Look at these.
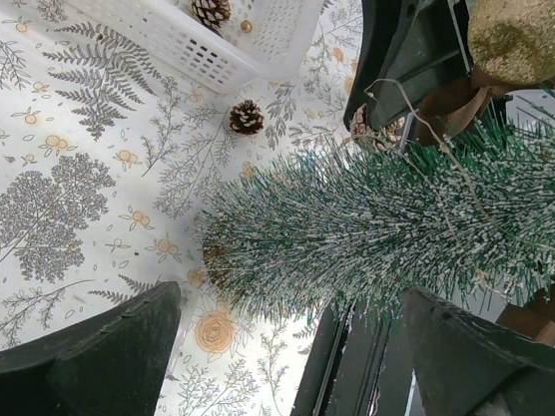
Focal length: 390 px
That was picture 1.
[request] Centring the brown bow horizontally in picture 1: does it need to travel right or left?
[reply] Left
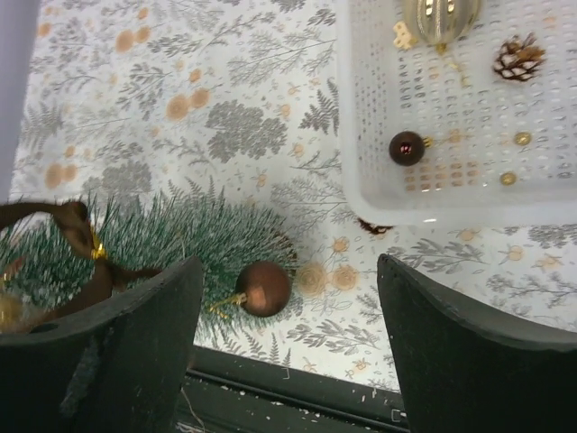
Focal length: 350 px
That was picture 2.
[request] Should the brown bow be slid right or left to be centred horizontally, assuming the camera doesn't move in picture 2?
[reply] Right
